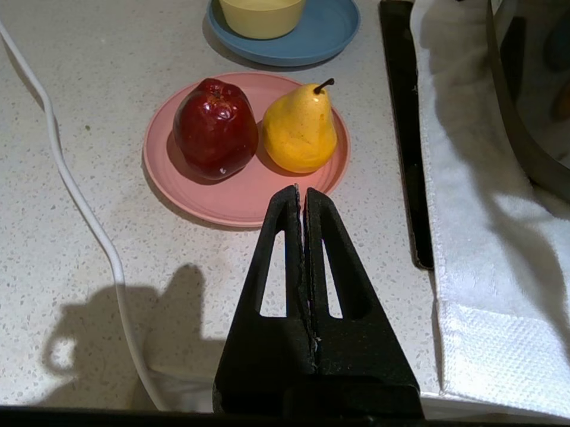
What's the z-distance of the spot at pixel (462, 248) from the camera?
Roughly 14.0 inches.

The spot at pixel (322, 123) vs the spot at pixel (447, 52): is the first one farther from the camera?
No.

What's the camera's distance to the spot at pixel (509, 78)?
Roughly 15.1 inches.

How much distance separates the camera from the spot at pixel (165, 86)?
Roughly 17.6 inches.

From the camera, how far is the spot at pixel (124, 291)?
Roughly 12.1 inches.

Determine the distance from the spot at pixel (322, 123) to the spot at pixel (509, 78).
Roughly 7.6 inches.

